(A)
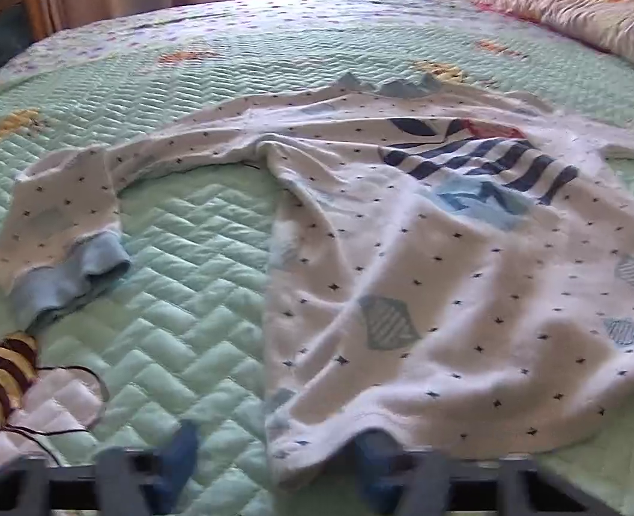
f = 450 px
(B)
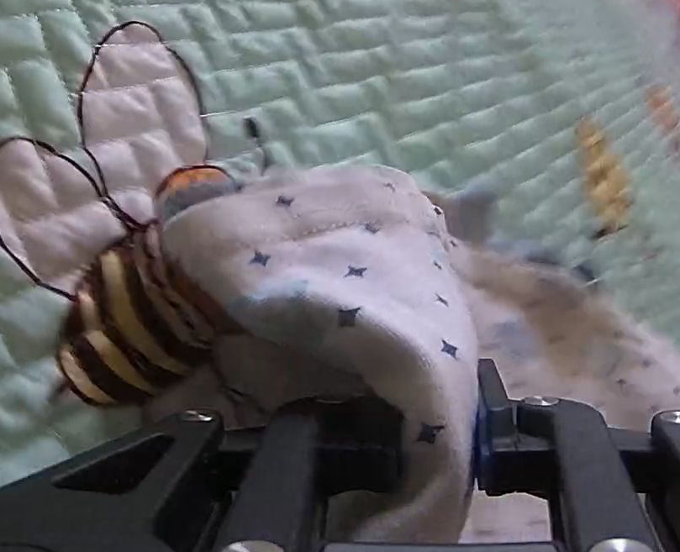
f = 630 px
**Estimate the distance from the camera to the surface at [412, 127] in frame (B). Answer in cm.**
27.0

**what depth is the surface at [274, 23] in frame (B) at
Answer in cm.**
23.4

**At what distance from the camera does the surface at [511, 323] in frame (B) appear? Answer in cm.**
25.3

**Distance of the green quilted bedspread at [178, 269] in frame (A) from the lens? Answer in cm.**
24.5

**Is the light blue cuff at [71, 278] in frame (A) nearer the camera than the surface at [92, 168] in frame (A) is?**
Yep

